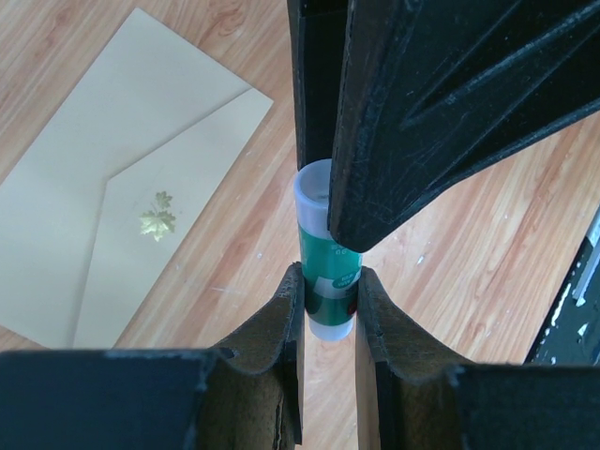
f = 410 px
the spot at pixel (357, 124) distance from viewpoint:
2.8 in
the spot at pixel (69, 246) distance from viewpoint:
10.9 in
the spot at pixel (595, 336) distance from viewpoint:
14.1 in
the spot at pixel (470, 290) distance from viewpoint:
13.1 in
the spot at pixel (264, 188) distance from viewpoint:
11.9 in
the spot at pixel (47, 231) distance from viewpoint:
10.8 in
